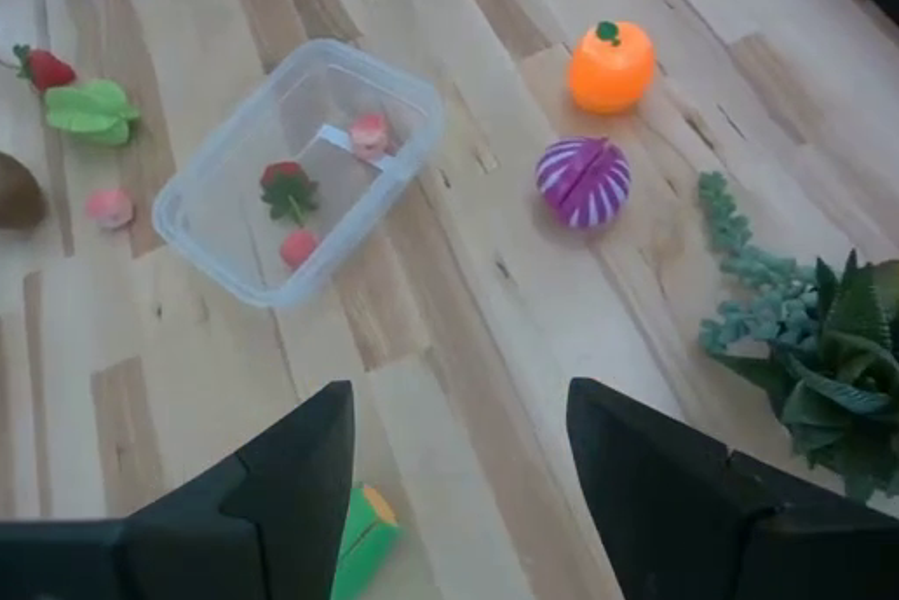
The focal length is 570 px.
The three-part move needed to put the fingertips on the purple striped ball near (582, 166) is 8.7 centimeters right, 1.6 centimeters up and 23.0 centimeters forward.
